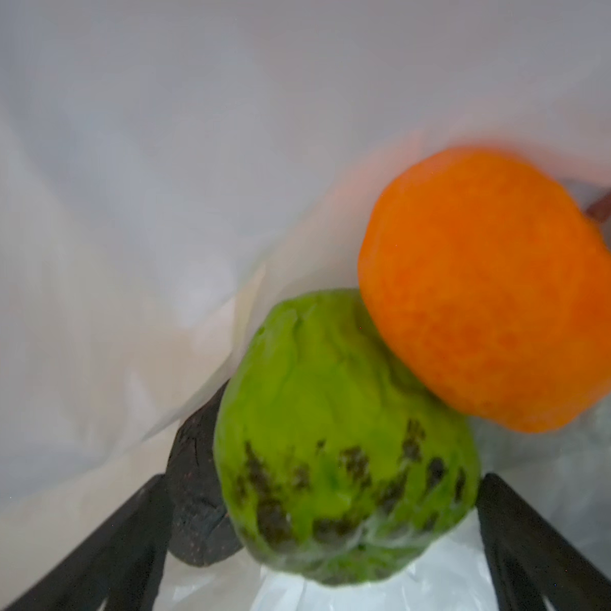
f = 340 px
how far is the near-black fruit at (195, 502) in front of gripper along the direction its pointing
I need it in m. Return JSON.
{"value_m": 0.025}

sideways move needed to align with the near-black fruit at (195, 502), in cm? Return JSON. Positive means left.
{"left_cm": 5.2}

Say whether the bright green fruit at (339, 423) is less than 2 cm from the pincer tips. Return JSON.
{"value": false}

